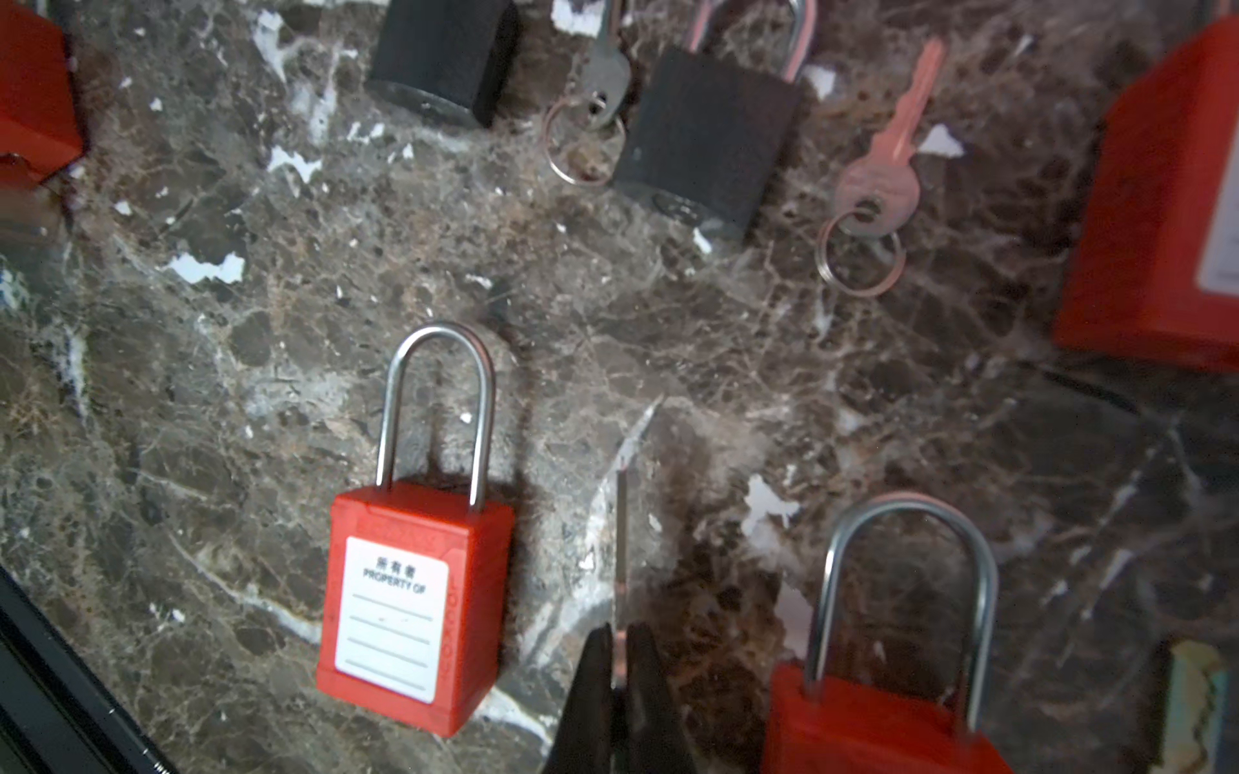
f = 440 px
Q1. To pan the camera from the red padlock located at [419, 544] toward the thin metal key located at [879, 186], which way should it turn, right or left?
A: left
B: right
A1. B

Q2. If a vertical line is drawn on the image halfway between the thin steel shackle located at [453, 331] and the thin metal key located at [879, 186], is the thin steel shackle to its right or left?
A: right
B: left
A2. B

